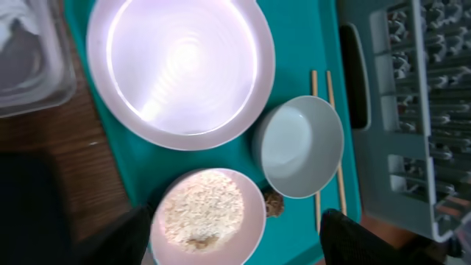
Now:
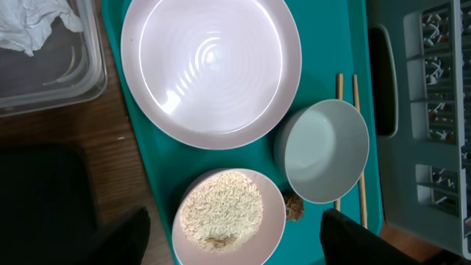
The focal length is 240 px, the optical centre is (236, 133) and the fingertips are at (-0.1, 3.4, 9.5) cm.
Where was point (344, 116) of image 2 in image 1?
[318, 112]
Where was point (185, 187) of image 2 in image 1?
[163, 190]
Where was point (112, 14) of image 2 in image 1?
[76, 15]
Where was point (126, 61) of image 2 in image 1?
[94, 64]
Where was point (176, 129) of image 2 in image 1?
[152, 132]
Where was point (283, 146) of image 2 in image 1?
[260, 143]
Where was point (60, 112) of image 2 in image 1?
[27, 119]
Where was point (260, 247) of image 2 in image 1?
[243, 245]
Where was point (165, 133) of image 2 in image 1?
[140, 136]
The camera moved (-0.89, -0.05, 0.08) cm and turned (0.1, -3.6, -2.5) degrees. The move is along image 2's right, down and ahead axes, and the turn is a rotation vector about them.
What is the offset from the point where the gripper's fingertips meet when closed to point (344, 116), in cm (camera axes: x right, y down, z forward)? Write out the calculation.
Match in image 1: (318, 112)
Lens distortion: small
Corrected for the turn = (318, 112) rotated by (-0.1, 3.6, 2.5) degrees = (336, 116)
Parallax in x = 336 - 344 = -8 px, too small to triangulate
Estimated depth ~ 29.2 cm
Right of the camera ~ 13.3 cm
Down from the camera ~ -2.0 cm
Offset = (right, down, depth) - fingertips = (13.3, -2.0, 29.2) - (-0.1, 3.4, 9.5) = (13.4, -5.4, 19.7) cm
Between the fingers? no
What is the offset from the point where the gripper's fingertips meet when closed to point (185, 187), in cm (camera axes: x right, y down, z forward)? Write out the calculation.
Match in image 1: (163, 190)
Lens distortion: small
Corrected for the turn = (163, 190) rotated by (-0.1, 3.6, 2.5) degrees = (177, 187)
Parallax in x = 177 - 185 = -8 px, too small to triangulate
Estimated depth ~ 26.4 cm
Right of the camera = (x - centre x) * depth / focal length = (185 - 236) * 26.4 / 240 = -5.6 cm
Down from the camera = (y - centre y) * depth / focal length = (187 - 133) * 26.4 / 240 = 5.9 cm
Offset = (right, down, depth) - fingertips = (-5.6, 5.9, 26.4) - (-0.1, 3.4, 9.5) = (-5.5, 2.5, 16.9) cm
Between the fingers? no
